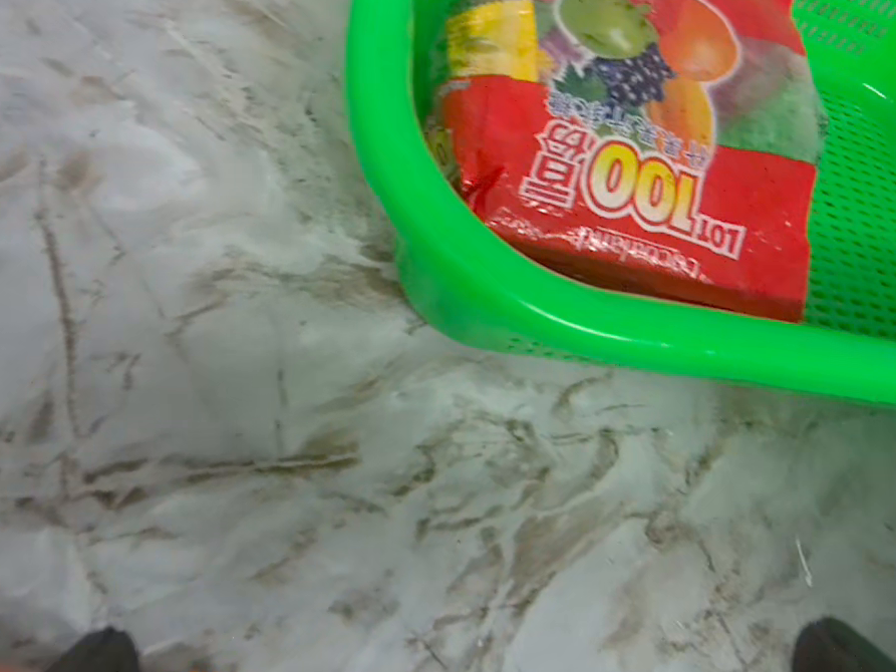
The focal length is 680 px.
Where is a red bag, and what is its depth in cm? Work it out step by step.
Position in the image: (627, 123)
Endpoints: (438, 63), (820, 148)
Size in the image = sqrt((820 - 438)^2 + (148 - 63)^2) = 391 px
Real size ≈ 14.1 cm
Distance from the camera = focal length * real size / size in the image = 680 * 14.1 / 391 = 24.5 cm
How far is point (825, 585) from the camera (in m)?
0.257
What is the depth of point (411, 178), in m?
0.149
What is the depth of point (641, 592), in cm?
23.1
